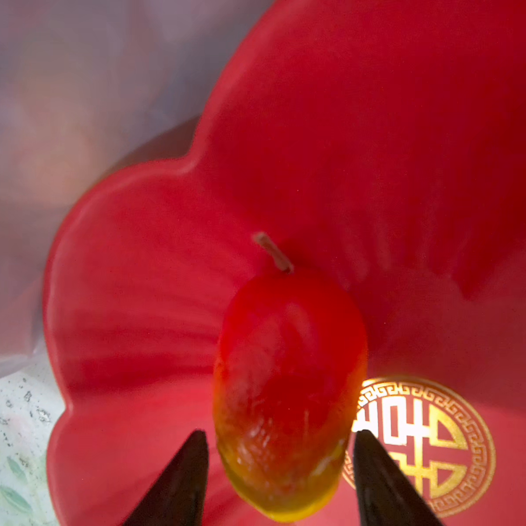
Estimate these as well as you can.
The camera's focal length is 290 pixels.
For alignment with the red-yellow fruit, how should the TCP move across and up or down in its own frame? right 0 centimetres and up 3 centimetres
